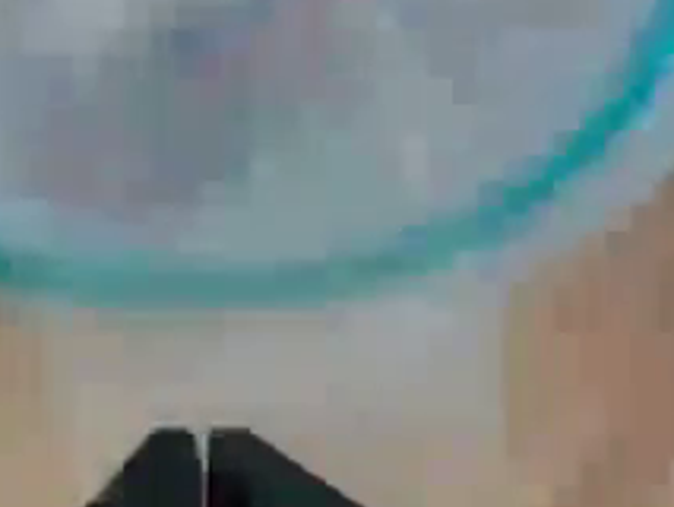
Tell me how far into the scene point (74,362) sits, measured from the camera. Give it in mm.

278mm.

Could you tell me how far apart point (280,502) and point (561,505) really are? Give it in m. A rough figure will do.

0.20m.

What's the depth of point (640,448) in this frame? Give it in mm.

285mm.

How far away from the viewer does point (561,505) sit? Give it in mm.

275mm.

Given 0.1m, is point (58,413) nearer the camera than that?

No.

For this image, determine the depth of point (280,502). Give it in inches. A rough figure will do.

3in.

